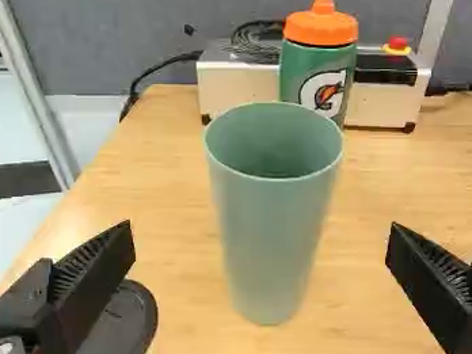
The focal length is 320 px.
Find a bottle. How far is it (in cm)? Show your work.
Location: (320, 37)
Endpoints: (282, 54), (354, 64)
Apparent size = sqrt((354 - 282)**2 + (64 - 54)**2) = 73 px
Actual size ~ 7.0 cm
Depth = focal length * actual size / apparent size = 320 * 7.0 / 73 = 30.7 cm
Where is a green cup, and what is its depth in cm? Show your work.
Location: (274, 152)
Endpoints: (267, 103), (299, 306)
Apparent size = sqrt((299 - 267)**2 + (306 - 103)**2) = 206 px
Actual size ~ 16.6 cm
Depth = focal length * actual size / apparent size = 320 * 16.6 / 206 = 25.8 cm
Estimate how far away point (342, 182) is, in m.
0.426
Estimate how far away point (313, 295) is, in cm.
29.5
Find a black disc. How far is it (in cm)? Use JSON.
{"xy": [118, 339], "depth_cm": 25.9}
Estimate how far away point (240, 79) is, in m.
0.500
